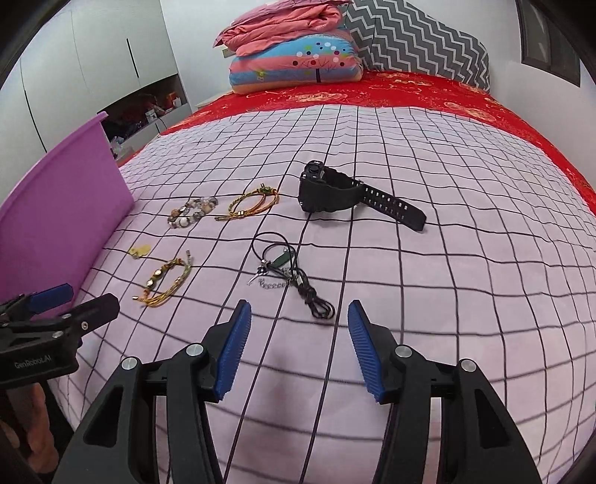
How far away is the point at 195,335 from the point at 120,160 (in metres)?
1.481

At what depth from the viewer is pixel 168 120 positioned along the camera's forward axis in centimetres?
166.7

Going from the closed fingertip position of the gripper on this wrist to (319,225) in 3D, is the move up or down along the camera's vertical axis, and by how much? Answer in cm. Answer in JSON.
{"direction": "up", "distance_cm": 6.5}

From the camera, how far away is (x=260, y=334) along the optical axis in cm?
16.3

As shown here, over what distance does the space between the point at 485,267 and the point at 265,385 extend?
0.214 meters

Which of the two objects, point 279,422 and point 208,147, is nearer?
point 279,422

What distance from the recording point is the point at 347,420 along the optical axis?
115mm

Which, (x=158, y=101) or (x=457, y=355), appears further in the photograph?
(x=158, y=101)

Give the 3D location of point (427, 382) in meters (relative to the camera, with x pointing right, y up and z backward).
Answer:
(0.041, -0.042, -0.057)

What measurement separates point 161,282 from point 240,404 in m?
0.157

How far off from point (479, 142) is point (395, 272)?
0.441 m

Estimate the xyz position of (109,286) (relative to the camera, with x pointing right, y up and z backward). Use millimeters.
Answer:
(-246, -42, -218)

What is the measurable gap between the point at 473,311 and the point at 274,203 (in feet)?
0.776

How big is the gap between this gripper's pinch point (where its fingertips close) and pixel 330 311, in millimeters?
37

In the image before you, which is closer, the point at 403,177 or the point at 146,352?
the point at 146,352

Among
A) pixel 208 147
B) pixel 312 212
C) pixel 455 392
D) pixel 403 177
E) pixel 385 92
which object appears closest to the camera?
pixel 455 392

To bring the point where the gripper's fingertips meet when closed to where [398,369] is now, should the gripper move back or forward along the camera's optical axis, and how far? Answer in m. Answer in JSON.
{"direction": "back", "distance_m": 0.060}

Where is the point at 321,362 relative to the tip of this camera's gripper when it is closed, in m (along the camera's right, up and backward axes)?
(0.014, -0.037, -0.013)

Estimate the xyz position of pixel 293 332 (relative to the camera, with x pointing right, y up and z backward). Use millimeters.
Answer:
(-4, -57, -160)

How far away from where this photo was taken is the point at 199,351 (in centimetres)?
7.2

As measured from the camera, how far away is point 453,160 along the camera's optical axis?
29.2 cm

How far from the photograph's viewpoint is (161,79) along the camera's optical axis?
146.8 cm

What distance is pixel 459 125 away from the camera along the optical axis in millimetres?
406

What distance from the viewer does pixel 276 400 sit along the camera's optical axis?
0.128 m

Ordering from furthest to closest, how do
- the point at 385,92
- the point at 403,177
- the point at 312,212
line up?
the point at 385,92 > the point at 403,177 > the point at 312,212

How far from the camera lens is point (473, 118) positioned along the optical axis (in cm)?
45.5

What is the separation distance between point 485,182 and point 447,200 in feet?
0.344
